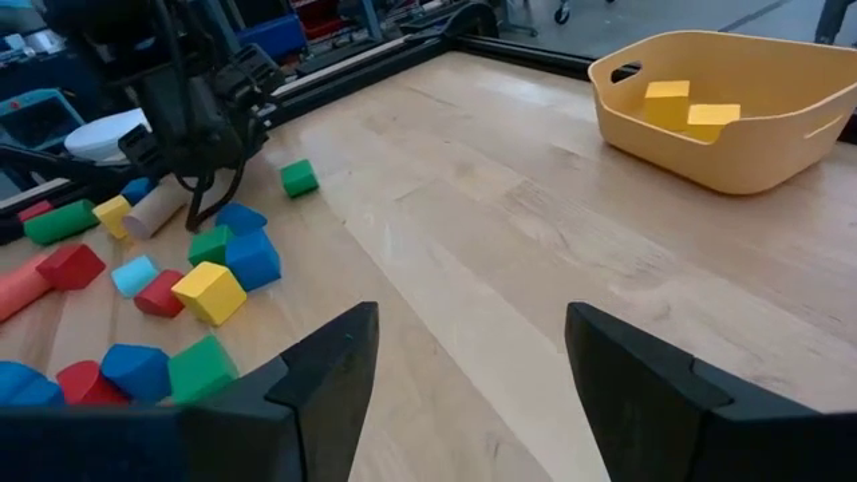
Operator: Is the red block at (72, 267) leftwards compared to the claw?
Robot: yes
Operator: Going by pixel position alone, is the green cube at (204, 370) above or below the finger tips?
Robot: below
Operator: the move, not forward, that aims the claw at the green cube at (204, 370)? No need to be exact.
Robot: left: 0.14 metres, down: 0.10 metres
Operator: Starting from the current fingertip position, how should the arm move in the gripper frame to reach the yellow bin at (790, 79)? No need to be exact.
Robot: right: 0.23 metres, up: 0.06 metres, forward: 0.22 metres
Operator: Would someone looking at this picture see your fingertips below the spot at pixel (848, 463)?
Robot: no
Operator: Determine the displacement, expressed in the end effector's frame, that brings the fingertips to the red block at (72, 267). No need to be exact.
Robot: left: 0.32 metres, down: 0.10 metres, forward: 0.25 metres
